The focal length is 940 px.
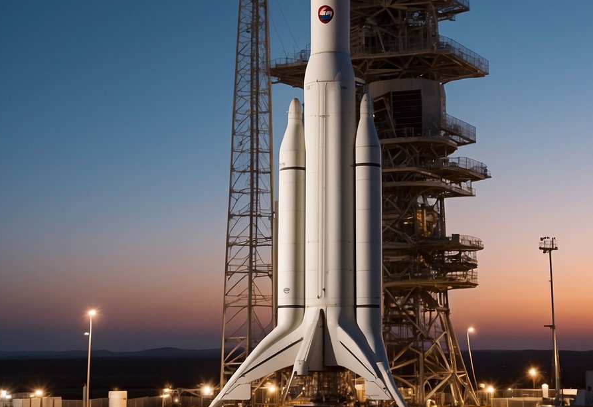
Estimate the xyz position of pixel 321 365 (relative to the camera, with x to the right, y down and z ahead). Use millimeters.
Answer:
(1124, 7204, 41953)

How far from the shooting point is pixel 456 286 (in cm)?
6156

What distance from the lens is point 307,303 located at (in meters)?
43.2

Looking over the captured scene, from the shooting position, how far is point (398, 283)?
60.0 meters

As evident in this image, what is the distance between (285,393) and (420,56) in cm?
2464

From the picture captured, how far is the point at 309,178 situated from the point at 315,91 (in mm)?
4166

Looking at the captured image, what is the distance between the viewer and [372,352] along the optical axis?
1618 inches

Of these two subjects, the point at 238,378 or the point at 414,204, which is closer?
the point at 238,378

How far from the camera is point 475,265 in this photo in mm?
62219

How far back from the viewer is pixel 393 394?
130 ft

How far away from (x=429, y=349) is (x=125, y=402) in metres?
20.5

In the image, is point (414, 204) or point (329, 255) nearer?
point (329, 255)

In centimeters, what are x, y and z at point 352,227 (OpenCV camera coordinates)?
(259, 111, 4362)

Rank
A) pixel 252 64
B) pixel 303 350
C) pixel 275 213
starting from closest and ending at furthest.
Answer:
pixel 303 350 → pixel 275 213 → pixel 252 64

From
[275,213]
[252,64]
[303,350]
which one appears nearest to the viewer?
[303,350]

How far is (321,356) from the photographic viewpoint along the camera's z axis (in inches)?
1658

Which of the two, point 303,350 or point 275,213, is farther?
point 275,213

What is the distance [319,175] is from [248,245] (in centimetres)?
2383

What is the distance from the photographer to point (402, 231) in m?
61.8

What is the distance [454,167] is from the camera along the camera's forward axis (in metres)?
61.2

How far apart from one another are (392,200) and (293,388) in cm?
1383

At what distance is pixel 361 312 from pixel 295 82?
88.1 ft

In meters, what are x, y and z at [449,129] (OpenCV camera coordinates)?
(10.15, -4.90, 62.33)
